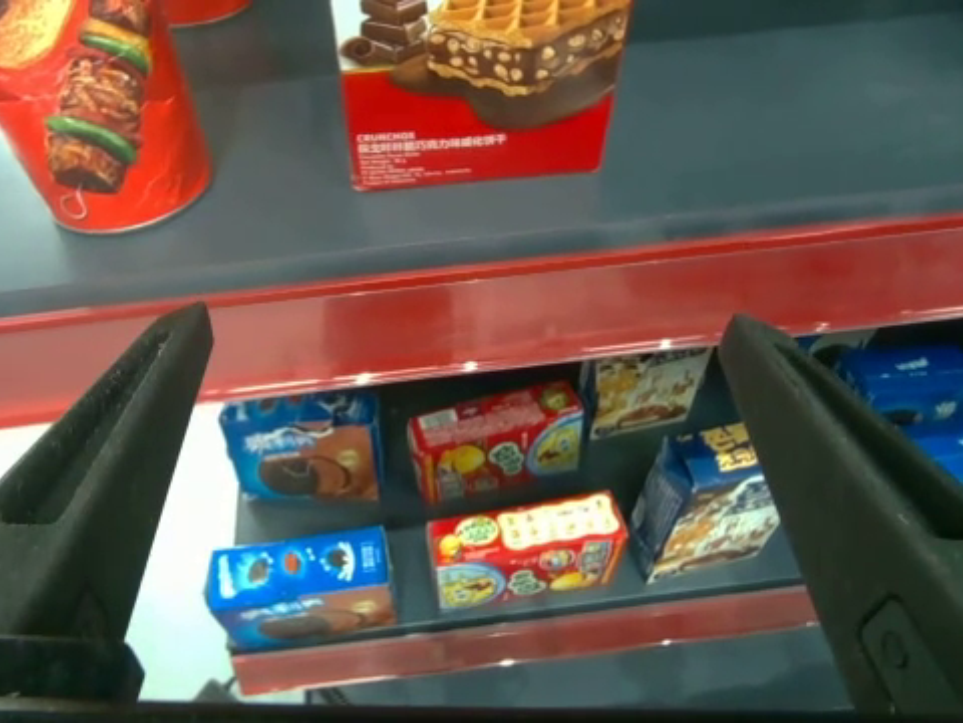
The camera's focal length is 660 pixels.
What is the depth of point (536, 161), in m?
0.251
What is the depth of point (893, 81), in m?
0.291
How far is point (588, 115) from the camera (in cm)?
23.9
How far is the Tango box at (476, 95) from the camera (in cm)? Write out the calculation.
Actual span ≈ 9.6 cm
Edges: (344, 95), (612, 95)
Span in the image = 612 - 344 = 268 px
Distance = focal length * actual span / span in the image = 660 * 9.6 / 268 = 23.6 cm
